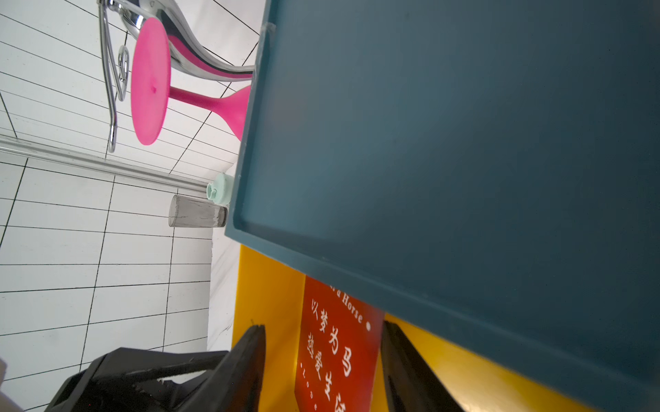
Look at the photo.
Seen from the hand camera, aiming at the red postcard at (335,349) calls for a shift down.
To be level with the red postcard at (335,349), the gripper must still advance 27 mm.
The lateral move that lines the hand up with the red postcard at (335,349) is 7 mm to the right.
